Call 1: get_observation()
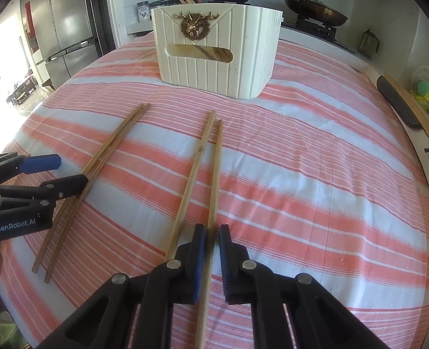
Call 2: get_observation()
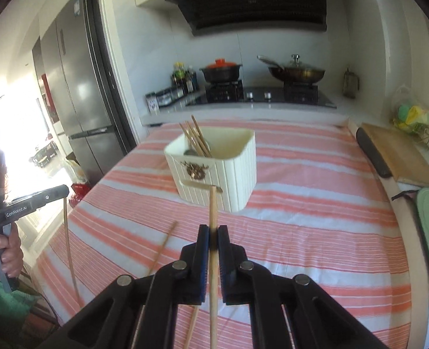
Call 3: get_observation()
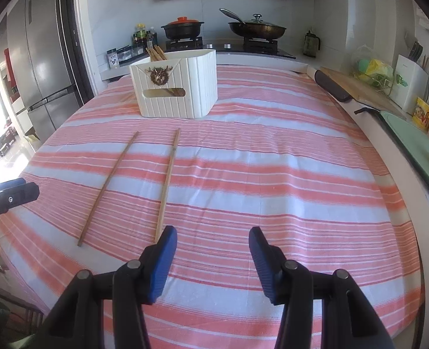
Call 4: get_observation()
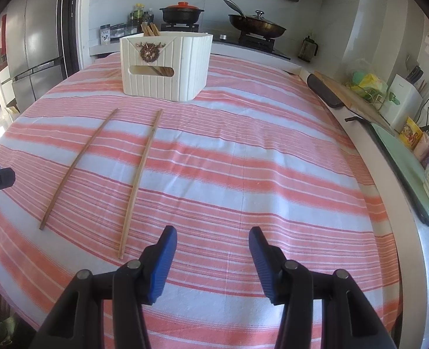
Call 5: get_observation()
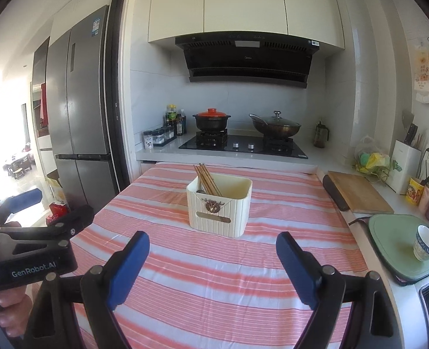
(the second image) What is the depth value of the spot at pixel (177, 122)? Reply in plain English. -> The camera depth at the spot at pixel (177, 122) is 84.4 cm.
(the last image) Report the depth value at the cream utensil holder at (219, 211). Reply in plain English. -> Along the camera's viewing axis, the cream utensil holder at (219, 211) is 44.3 cm out.
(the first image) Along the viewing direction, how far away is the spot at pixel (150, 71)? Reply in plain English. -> The spot at pixel (150, 71) has a depth from the camera of 27.2 cm.
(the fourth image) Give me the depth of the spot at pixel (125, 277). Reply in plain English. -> Seen from the camera, the spot at pixel (125, 277) lies at a depth of 6.2 cm.
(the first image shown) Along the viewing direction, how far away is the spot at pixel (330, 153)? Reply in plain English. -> As far as I can tell, the spot at pixel (330, 153) is 16.9 cm from the camera.
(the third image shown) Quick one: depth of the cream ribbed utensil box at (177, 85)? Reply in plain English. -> The range from the camera to the cream ribbed utensil box at (177, 85) is 29.4 cm.
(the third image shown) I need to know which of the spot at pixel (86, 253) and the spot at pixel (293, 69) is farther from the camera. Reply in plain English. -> Of the spot at pixel (86, 253) and the spot at pixel (293, 69), the more remote from the camera is the spot at pixel (293, 69).
